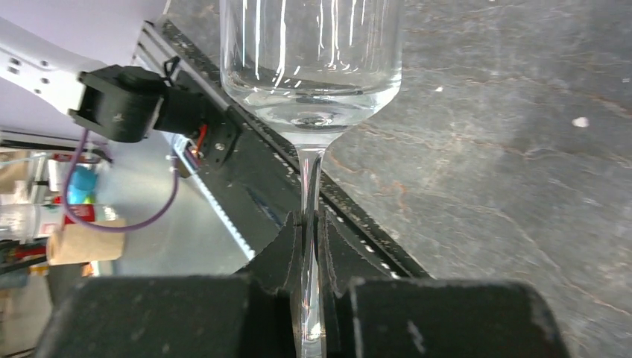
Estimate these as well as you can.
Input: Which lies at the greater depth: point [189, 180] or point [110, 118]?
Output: point [189, 180]
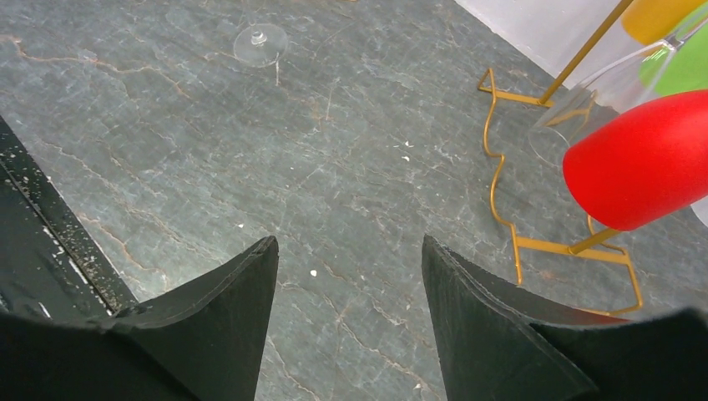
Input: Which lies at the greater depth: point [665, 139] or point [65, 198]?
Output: point [65, 198]
